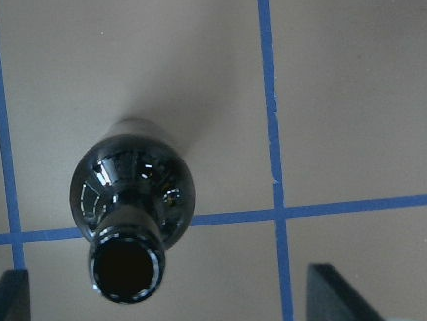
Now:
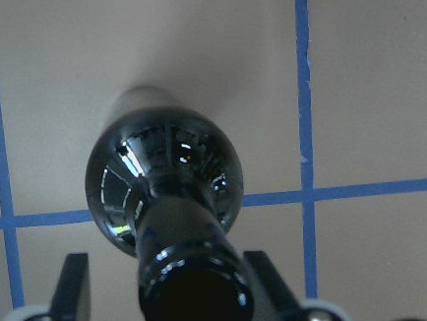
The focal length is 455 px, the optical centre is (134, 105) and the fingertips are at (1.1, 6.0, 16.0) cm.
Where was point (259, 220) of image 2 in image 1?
[237, 235]
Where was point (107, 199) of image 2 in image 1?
[85, 209]
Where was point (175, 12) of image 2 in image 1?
[158, 54]
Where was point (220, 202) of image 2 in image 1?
[171, 210]
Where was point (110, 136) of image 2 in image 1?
[89, 157]
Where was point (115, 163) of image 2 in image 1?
[91, 179]
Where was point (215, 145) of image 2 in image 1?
[173, 166]
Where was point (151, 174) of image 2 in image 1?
[116, 184]
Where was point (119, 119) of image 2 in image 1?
[97, 143]
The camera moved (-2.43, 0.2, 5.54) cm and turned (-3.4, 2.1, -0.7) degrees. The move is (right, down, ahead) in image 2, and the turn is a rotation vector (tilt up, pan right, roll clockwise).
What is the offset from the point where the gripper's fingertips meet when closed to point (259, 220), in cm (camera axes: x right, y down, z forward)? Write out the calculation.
Same point in image 1: (237, 235)
Lens distortion: small
With the camera's turn undone = (237, 235) rotated by (3.4, -2.1, 0.7) degrees = (217, 207)
Disparity in x = 217 - 259 = -42 px
Pixels from centre = 217 - 134 = 83 px
Depth = (focal length · move right - pixels from centre · move ahead) / disparity = (455 · (-2.43) - 83 · 5.54) / (-42) = (-1105.65 - 459.82) / (-42) = -1565.47 / (-42) = 37.3 cm
Right of the camera = (x - centre x) · depth / focal length = (259 - 134) · 37.3 / 455 = 10.2 cm
Down from the camera = (y - centre y) · depth / focal length = (220 - 105) · 37.3 / 455 = 9.4 cm
From the fingertips = (right, down, depth) - fingertips = (10.2, 9.4, 37.3) - (1.1, 6.0, 16.0) = (9.1, 3.4, 21.3) cm
Would the fingertips close on that exact spot? no
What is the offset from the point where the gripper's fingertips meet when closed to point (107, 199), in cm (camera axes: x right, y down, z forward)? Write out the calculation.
Same point in image 1: (85, 209)
Lens distortion: small
With the camera's turn undone = (85, 209) rotated by (3.4, -2.1, 0.7) degrees = (68, 181)
Disparity in x = 68 - 107 = -39 px
Pixels from centre = 68 - 134 = -66 px
Depth = (focal length · move right - pixels from centre · move ahead) / disparity = (455 · (-2.43) - (-66) · 5.54) / (-39) = (-1105.65 - (-365.64)) / (-39) = -740.01 / (-39) = 19.0 cm
Right of the camera = (x - centre x) · depth / focal length = (107 - 134) · 19.0 / 455 = -1.1 cm
Down from the camera = (y - centre y) · depth / focal length = (199 - 105) · 19.0 / 455 = 3.9 cm
From the fingertips = (right, down, depth) - fingertips = (-1.1, 3.9, 19.0) - (1.1, 6.0, 16.0) = (-2.2, -2.1, 3.0) cm
Would the fingertips close on that exact spot? no
